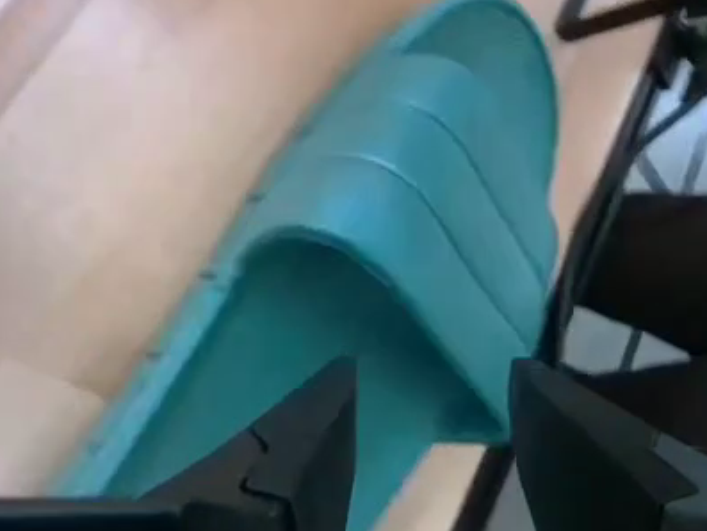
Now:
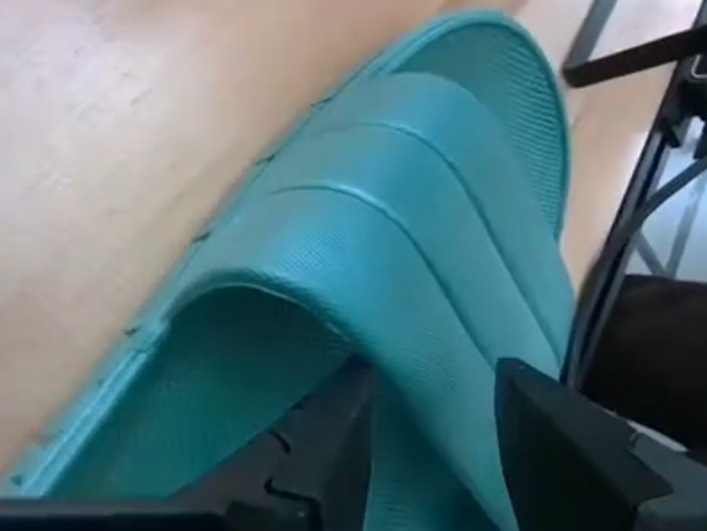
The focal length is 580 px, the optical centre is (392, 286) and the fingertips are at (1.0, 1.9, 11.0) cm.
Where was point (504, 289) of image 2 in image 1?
[498, 236]
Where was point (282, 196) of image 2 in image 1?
[319, 164]
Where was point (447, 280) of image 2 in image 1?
[452, 233]
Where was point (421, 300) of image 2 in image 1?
[432, 250]
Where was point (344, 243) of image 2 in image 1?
[372, 203]
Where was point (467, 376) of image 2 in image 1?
[472, 308]
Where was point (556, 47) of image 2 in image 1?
[547, 10]
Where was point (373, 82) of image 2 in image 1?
[388, 59]
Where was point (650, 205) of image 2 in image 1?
[641, 142]
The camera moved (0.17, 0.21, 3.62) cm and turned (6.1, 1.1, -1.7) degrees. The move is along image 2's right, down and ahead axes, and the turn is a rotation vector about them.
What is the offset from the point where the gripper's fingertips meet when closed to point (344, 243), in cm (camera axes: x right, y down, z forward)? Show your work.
In image 1: (372, 203)
Lens distortion: small
Corrected for the turn = (372, 203) rotated by (-6.1, -1.1, 1.7) degrees = (363, 265)
Parallax in y = 265 - 243 = 22 px
Pixels from centre = 265 - 286 = -21 px
Depth = (focal length × move down - pixels from centre × move ahead) / parallax = (580 × 0.21 - (-21) × 3.62) / 22 = (121.8 - (-76.02)) / 22 = 197.82 / 22 = 9.0 cm
Right of the camera = (x - centre x) × depth / focal length = (344 - 392) × 9.0 / 580 = -0.7 cm
Down from the camera = (y - centre y) × depth / focal length = (243 - 286) × 9.0 / 580 = -0.7 cm
Offset = (right, down, depth) - fingertips = (-0.7, -0.7, 9.0) - (1.0, 1.9, 11.0) = (-1.7, -2.6, -2.0) cm
Between the fingers? no
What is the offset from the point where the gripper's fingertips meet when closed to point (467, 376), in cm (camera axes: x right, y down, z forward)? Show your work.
In image 1: (472, 308)
Lens distortion: small
Corrected for the turn = (472, 308) rotated by (-6.1, -1.1, 1.7) degrees = (460, 372)
Parallax in x = 460 - 467 = -7 px, too small to triangulate
Estimated depth ≈ 11.6 cm
Right of the camera = (x - centre x) × depth / focal length = (467 - 392) × 11.6 / 580 = 1.5 cm
Down from the camera = (y - centre y) × depth / focal length = (376 - 286) × 11.6 / 580 = 1.8 cm
Offset = (right, down, depth) - fingertips = (1.5, 1.8, 11.6) - (1.0, 1.9, 11.0) = (0.5, -0.1, 0.6) cm
Between the fingers? maybe
